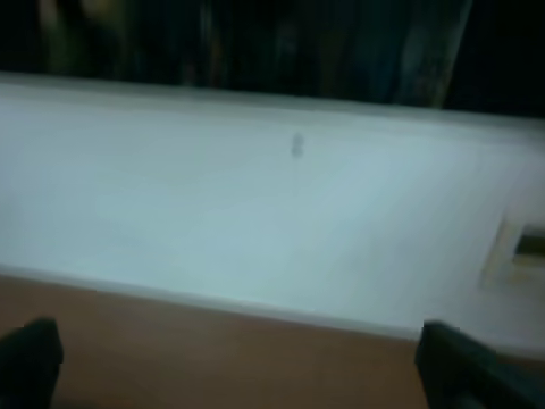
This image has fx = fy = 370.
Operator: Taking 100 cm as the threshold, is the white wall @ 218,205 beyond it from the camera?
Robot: no
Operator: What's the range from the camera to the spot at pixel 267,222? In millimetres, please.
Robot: Depth: 651 mm.
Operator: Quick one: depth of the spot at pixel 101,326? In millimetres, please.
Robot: Roughly 630 mm from the viewpoint.
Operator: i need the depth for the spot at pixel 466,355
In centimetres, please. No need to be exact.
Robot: Its depth is about 8 cm.
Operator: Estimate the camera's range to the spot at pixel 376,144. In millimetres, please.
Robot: That's 592 mm.
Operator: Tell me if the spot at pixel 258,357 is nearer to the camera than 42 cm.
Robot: no
